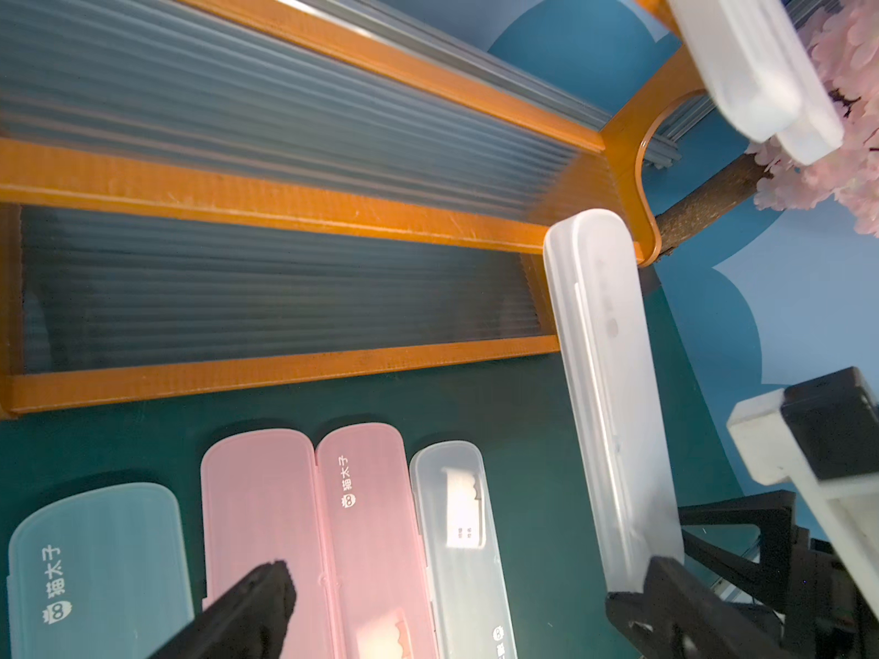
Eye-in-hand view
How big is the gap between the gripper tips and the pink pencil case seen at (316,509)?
0.225 metres.
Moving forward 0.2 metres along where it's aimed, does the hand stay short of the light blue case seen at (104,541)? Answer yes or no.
No.
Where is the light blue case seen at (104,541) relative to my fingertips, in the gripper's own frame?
0.214 metres to the left, 0.099 metres down, 0.084 metres forward.
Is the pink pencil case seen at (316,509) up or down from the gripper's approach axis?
Down.
